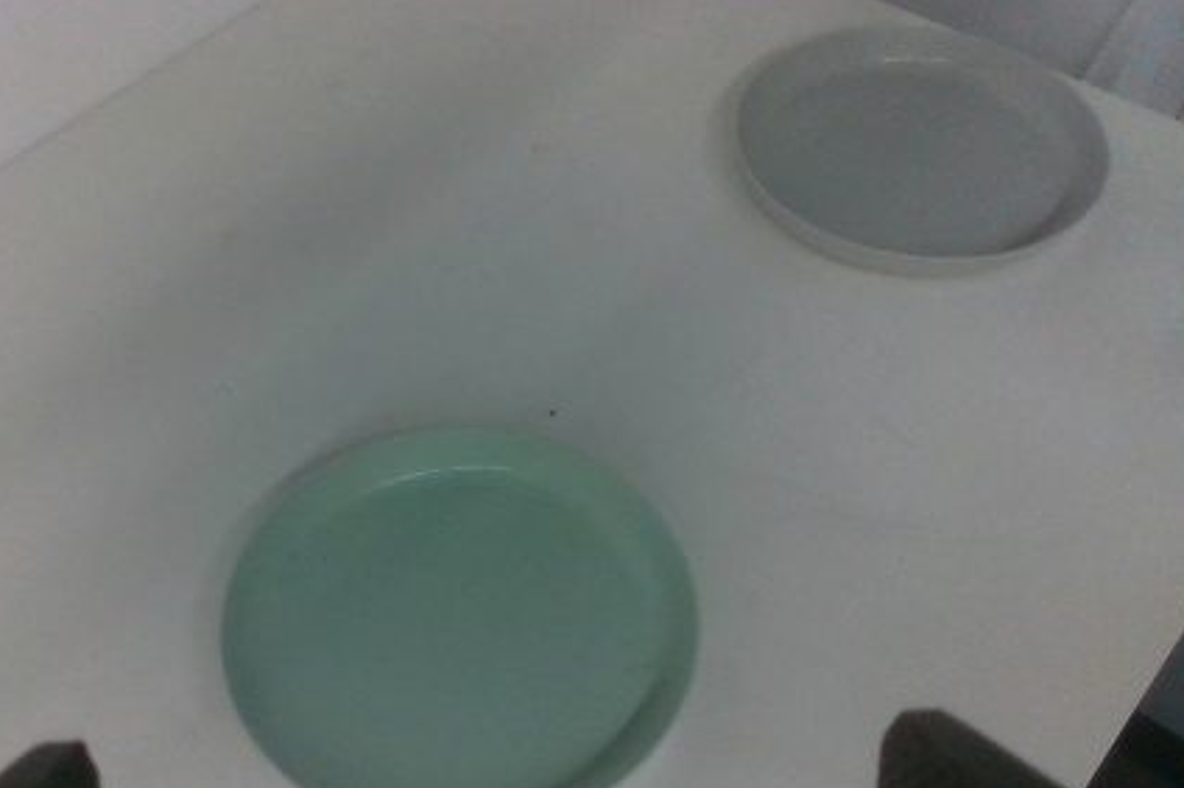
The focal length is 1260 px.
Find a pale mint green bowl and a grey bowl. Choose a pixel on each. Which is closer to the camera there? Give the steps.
Pale mint green bowl: at (462, 632), depth ≈ 51.5 cm
Grey bowl: at (922, 149), depth ≈ 67.5 cm
Depths: 51.5 < 67.5
Answer: pale mint green bowl
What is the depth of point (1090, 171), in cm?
64.2
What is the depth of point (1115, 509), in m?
0.54
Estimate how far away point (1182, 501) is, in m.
0.54
